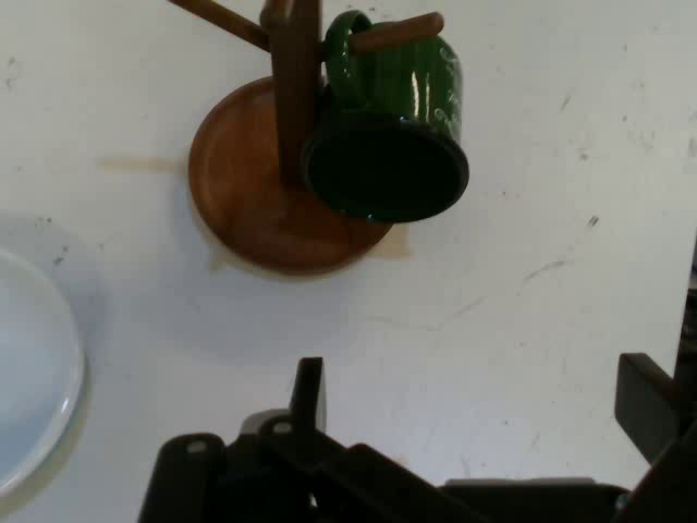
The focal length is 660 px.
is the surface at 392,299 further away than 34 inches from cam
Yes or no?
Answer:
No.
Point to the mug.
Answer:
388,130
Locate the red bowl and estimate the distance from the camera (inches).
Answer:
I don't see the red bowl anywhere in the frame.
